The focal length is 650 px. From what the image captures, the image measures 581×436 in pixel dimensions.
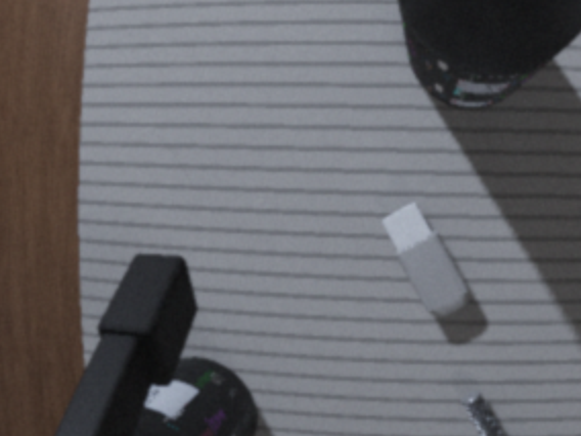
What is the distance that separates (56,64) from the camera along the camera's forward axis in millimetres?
1050

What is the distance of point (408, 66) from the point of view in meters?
0.321

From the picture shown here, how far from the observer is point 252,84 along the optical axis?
0.340 m

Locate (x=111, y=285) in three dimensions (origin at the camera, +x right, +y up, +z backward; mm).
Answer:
(-104, -40, -367)

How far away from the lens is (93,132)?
36.2 centimetres

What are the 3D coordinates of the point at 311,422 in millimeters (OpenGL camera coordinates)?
(10, -114, -348)

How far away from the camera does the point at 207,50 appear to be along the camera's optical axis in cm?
34.3

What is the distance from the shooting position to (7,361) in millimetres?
1120

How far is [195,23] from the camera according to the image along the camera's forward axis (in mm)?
344

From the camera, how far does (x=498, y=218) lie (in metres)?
0.318
